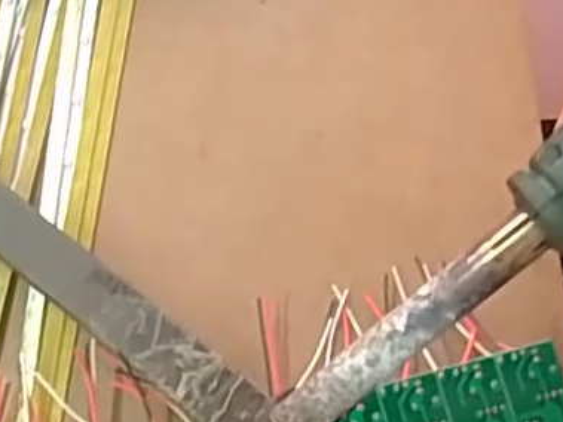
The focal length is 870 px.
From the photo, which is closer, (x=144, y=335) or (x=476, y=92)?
(x=144, y=335)

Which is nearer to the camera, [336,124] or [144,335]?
[144,335]

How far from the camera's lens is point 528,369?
288mm

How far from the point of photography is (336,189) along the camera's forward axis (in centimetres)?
32.6

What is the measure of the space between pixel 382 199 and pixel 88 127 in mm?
114

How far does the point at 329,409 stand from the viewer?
22.2 centimetres

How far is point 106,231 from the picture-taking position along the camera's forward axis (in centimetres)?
31.7

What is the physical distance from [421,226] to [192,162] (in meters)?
0.088

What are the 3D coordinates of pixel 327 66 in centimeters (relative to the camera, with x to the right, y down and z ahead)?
(1.8, -5.6, 34.5)

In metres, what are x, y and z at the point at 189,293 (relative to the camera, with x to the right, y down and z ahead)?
(-0.033, 0.030, 0.313)

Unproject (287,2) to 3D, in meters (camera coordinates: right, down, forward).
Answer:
(0.002, -0.083, 0.353)

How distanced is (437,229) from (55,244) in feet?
0.446

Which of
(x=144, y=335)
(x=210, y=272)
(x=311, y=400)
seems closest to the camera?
(x=311, y=400)

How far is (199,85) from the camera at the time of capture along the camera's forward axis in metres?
0.340

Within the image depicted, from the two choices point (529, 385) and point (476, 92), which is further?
point (476, 92)

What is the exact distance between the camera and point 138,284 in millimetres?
312

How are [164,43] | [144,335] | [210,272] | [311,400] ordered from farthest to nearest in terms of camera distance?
[164,43] → [210,272] → [144,335] → [311,400]

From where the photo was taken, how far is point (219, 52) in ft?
1.138

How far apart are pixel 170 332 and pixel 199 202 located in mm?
61

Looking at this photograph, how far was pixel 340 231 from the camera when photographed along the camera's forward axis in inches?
12.59

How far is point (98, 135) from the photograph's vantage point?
32.9cm

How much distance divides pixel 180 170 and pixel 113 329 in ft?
0.237

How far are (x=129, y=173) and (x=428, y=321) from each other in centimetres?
14.7
